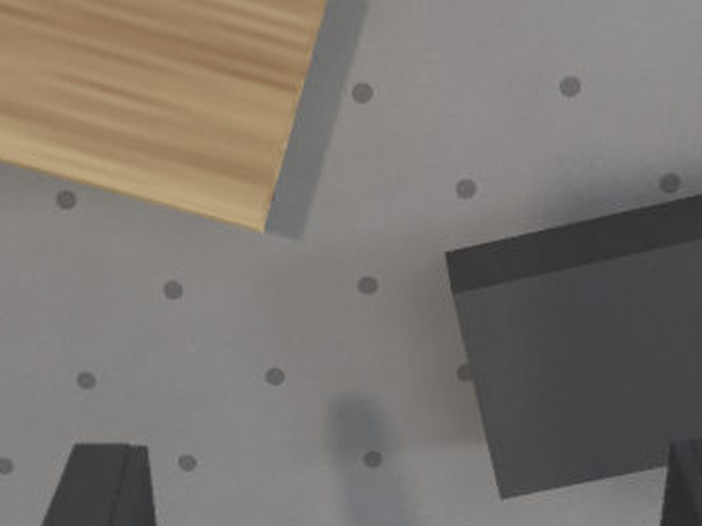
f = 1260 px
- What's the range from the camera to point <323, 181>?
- 23.4 cm
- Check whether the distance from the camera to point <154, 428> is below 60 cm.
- yes
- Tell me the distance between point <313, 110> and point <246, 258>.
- 3.2 cm
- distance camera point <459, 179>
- 23.3 cm
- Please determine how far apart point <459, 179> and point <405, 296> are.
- 2.5 cm
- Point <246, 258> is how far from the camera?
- 23.9 cm
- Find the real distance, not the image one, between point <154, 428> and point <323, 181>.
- 6.2 cm
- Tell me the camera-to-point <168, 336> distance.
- 24.5 cm
